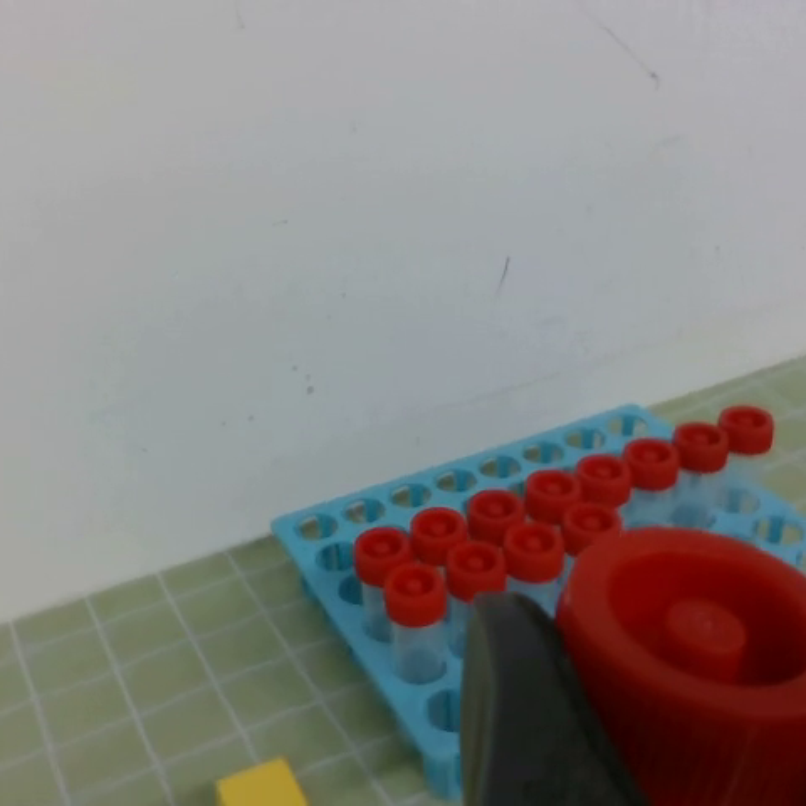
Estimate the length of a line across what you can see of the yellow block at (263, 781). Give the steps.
Actual span ≈ 3.9 cm
Edge pixels: (219, 781), (296, 781)
Span in pixels = 296 - 219 = 77 px
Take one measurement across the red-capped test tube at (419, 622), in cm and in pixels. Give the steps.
Actual span ≈ 2.8 cm
Edge pixels: (392, 622), (445, 622)
Span in pixels = 445 - 392 = 53 px
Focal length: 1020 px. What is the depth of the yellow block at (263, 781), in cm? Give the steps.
Depth = focal length × actual span / span in pixels = 1020 × 3.9 / 77 = 51.7 cm
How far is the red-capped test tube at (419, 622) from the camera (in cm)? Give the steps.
Depth = focal length × actual span / span in pixels = 1020 × 2.8 / 53 = 53.9 cm
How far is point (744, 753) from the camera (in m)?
0.095
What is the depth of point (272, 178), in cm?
59.8
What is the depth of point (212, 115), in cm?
56.9
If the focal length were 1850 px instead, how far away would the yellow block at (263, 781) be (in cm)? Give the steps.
Depth = focal length × actual span / span in pixels = 1850 × 3.9 / 77 = 93.7 cm
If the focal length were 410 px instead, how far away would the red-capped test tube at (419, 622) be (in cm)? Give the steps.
Depth = focal length × actual span / span in pixels = 410 × 2.8 / 53 = 21.7 cm
